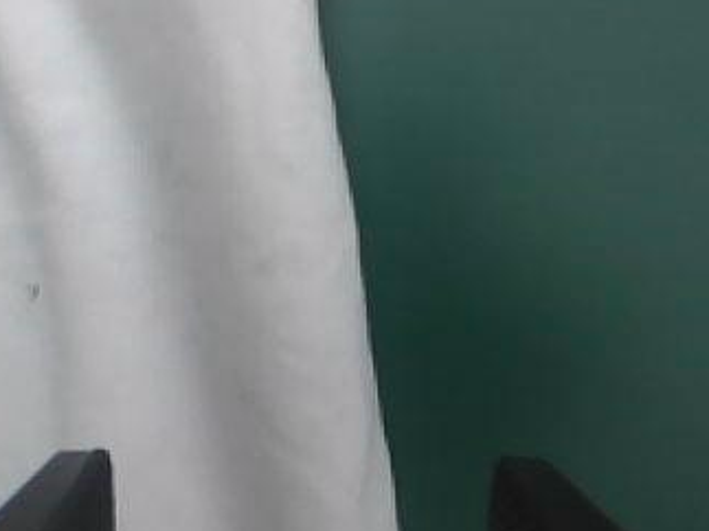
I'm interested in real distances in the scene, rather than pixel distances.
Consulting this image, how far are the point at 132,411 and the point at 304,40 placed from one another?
7.3 cm

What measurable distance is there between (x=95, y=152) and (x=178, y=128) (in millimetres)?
16

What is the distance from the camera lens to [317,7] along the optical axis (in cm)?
19.4

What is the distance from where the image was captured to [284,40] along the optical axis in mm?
185

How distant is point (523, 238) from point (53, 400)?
0.297ft

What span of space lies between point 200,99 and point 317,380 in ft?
0.175

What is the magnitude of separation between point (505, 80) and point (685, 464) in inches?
3.01

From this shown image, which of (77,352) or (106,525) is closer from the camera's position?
(106,525)

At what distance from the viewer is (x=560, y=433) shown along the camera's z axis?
0.202 m

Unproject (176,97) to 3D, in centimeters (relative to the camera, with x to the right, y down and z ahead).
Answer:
(-3.1, -3.0, 19.0)

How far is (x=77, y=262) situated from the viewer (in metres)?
0.191

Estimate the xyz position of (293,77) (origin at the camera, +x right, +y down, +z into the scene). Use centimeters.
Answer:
(-1.1, -3.2, 18.6)

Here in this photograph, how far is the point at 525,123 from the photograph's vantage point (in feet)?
0.650

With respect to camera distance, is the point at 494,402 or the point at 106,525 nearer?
the point at 106,525

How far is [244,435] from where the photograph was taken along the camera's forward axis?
19.5 cm

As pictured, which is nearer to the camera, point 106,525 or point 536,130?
point 106,525

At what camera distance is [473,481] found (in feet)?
0.666

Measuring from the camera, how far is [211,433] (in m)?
0.195

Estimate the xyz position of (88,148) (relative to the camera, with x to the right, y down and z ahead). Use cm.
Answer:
(-4.8, -2.1, 19.3)

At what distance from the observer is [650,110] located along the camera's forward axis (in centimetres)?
19.7
